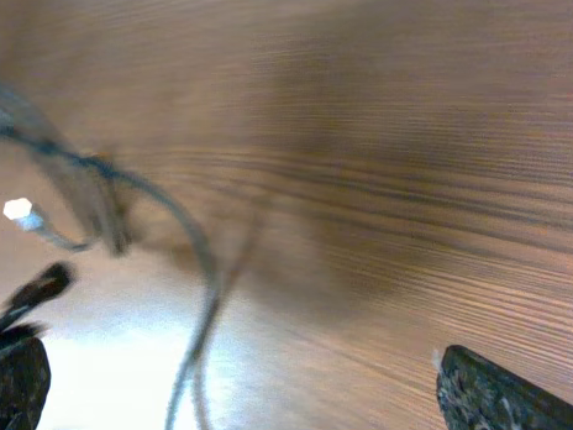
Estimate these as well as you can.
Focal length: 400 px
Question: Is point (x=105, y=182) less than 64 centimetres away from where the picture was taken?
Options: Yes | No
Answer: Yes

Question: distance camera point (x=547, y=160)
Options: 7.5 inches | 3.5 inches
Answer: 7.5 inches

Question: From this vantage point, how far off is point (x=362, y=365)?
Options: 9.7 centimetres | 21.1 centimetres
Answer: 21.1 centimetres

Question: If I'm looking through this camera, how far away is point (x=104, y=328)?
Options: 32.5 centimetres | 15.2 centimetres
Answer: 32.5 centimetres

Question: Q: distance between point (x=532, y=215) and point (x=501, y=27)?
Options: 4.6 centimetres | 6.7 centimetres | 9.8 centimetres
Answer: 9.8 centimetres

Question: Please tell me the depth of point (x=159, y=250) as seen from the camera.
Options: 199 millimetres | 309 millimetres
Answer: 309 millimetres

